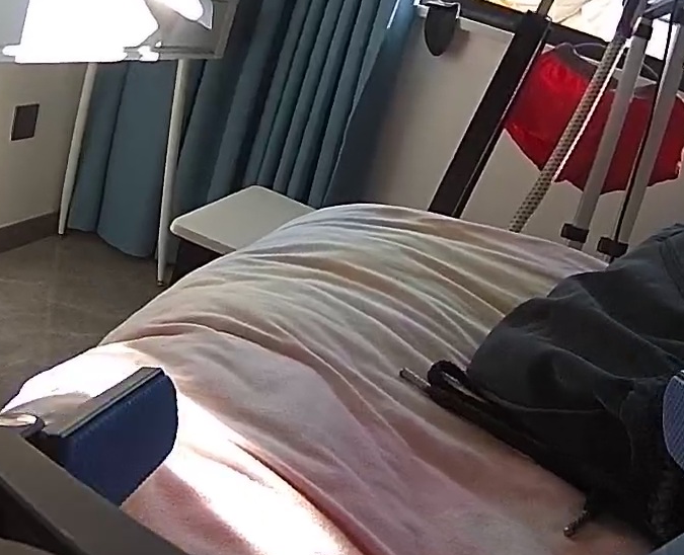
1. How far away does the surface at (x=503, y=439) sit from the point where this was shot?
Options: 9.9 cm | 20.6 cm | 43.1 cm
43.1 cm
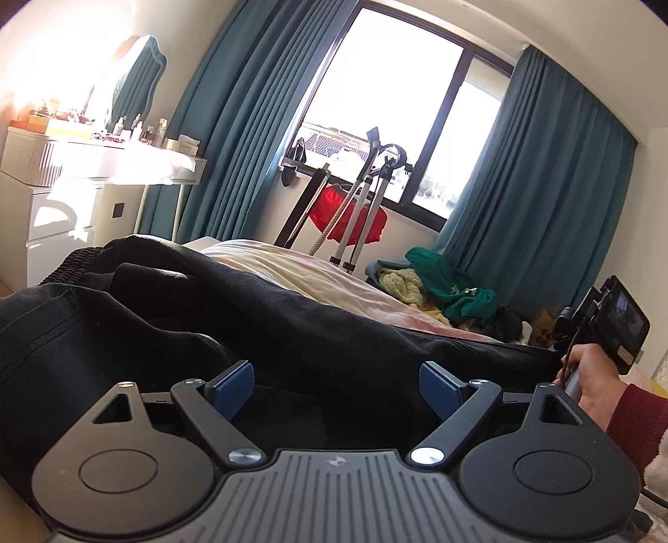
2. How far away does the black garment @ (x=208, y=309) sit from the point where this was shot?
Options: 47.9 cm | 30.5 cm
30.5 cm
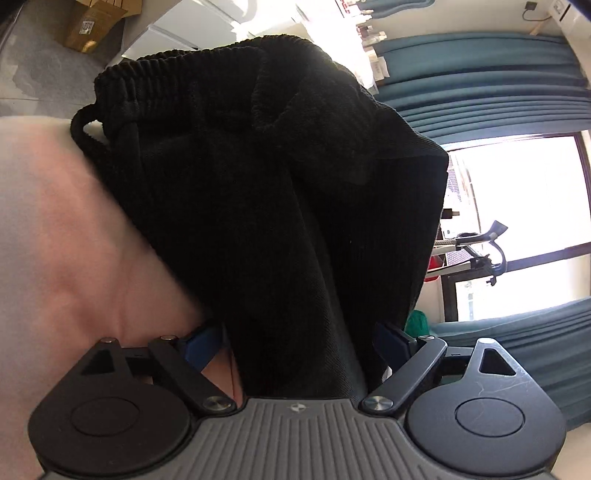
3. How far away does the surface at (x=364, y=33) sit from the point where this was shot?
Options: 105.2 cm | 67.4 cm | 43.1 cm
105.2 cm
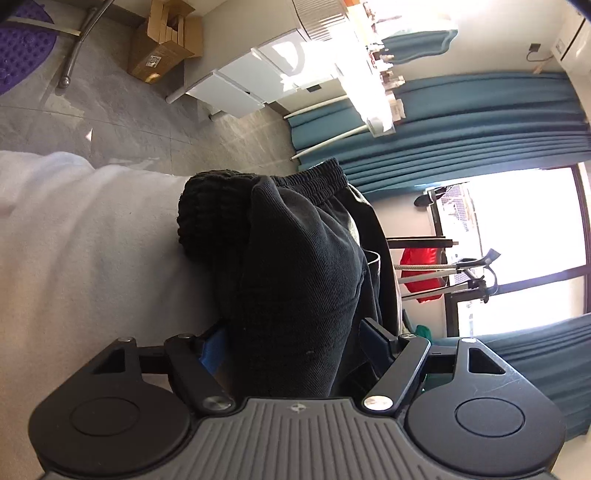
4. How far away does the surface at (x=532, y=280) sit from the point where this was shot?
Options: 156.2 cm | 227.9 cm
156.2 cm
